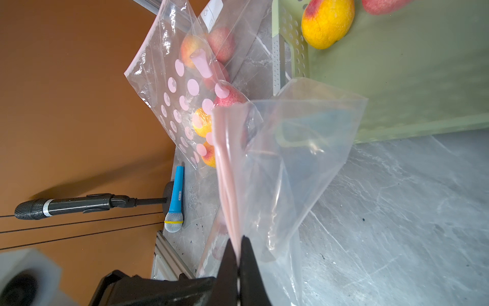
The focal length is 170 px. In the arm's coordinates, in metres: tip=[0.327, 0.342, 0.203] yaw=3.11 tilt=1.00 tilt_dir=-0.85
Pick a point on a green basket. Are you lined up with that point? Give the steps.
Green basket: at (411, 58)
Where the gripper would land if lowered straight down: (345, 213)
Gap right in the picture ≈ 0.084 m
Gap up in the picture ≈ 0.161 m
Picture right, in the arm's axes = (cos(yaw), sin(yaw)) = (cos(3.11), sin(3.11)) = (-1.000, 0.032)
Picture up, in the arm's axes = (-sin(yaw), cos(yaw)) = (-0.032, -1.000)
Move = gap right × picture right + gap up × picture up = 0.084 × (-1.000, 0.032) + 0.161 × (-0.032, -1.000) = (-0.089, -0.158) m
Target = tip + move = (0.327, 0.342) + (-0.089, -0.158) = (0.238, 0.184) m
Length of the move = √((-0.089)² + (-0.158)²) = 0.181 m
Lined up (within 0.02 m)? 0.181 ≥ 0.02, so no
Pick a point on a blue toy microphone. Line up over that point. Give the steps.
Blue toy microphone: at (174, 219)
Where the gripper would land if lowered straight down: (345, 213)
Gap right in the picture ≈ -0.420 m
Gap up in the picture ≈ -0.054 m
Picture right, in the arm's axes = (cos(yaw), sin(yaw)) = (cos(3.11), sin(3.11)) = (-1.000, 0.032)
Picture up, in the arm's axes = (-sin(yaw), cos(yaw)) = (-0.032, -1.000)
Move = gap right × picture right + gap up × picture up = -0.420 × (-1.000, 0.032) + (-0.054) × (-0.032, -1.000) = (0.422, 0.041) m
Target = tip + move = (0.327, 0.342) + (0.422, 0.041) = (0.749, 0.383) m
Length of the move = √(0.422² + 0.041²) = 0.424 m
Already lined up (within 0.02 m)? 0.424 ≥ 0.02, so no
